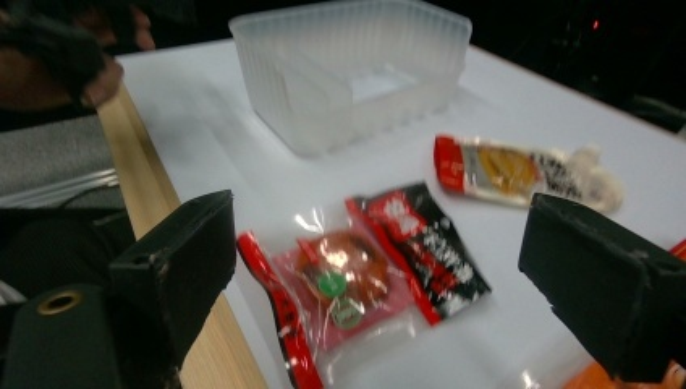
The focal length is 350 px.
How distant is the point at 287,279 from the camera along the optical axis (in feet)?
0.74

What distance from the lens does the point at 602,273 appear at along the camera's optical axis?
0.07 meters

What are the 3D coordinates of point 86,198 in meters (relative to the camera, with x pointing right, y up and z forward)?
(-0.875, -0.016, 1.195)

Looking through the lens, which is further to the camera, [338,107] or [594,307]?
[338,107]

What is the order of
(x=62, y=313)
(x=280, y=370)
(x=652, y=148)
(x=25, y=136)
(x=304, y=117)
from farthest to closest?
(x=25, y=136) > (x=652, y=148) > (x=304, y=117) > (x=280, y=370) > (x=62, y=313)

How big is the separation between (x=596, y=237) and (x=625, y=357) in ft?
0.07

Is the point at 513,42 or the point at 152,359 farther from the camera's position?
the point at 513,42

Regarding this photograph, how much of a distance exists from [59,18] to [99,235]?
17.6cm

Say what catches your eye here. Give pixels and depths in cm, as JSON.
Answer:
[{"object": "packet", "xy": [364, 268], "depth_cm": 22.6}]

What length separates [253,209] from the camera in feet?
0.95

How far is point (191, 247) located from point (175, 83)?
0.44 meters

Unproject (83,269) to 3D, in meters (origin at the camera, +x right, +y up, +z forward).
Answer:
(-0.211, -0.062, 0.284)

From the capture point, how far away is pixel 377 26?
0.46 m

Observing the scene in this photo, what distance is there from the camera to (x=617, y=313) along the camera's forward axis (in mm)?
63

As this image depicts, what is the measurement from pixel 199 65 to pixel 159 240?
488mm

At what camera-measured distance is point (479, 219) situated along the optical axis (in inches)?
11.57

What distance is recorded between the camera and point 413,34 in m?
0.45

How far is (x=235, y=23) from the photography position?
0.36 metres
